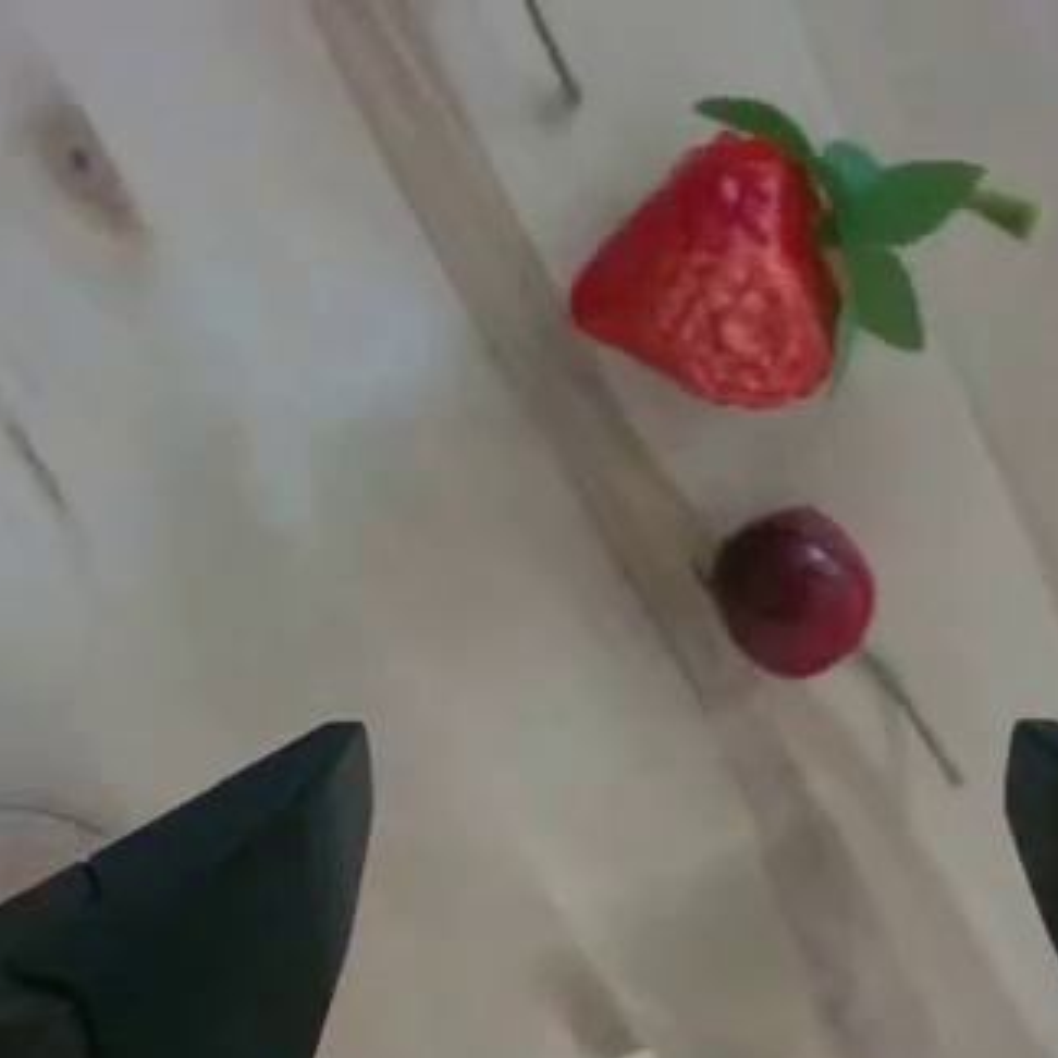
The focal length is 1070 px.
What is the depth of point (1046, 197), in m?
0.145
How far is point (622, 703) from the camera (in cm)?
15.8
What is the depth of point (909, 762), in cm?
16.3
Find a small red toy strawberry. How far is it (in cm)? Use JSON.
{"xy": [729, 269], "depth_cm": 12.0}
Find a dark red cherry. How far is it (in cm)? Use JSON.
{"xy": [795, 589], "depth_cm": 13.7}
